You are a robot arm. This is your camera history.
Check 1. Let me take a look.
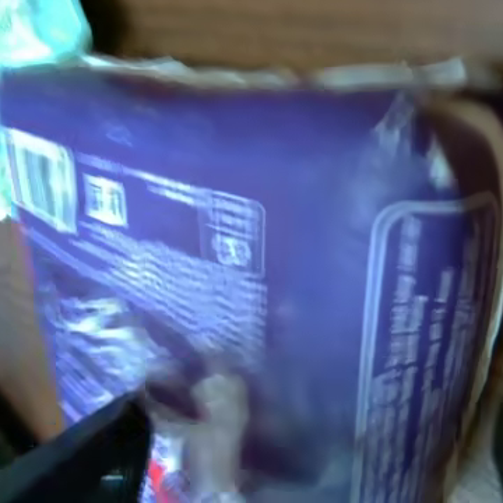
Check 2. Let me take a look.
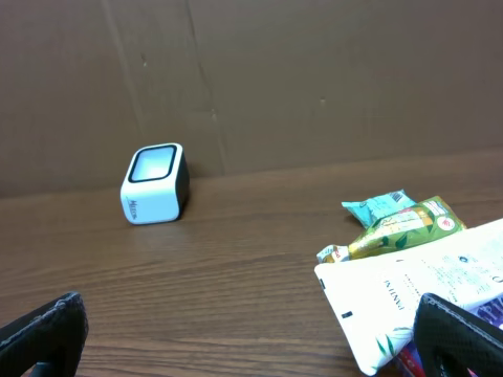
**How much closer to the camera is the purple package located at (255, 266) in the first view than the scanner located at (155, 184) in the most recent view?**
0.435 m

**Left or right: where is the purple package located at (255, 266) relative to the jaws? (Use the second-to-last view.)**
Left

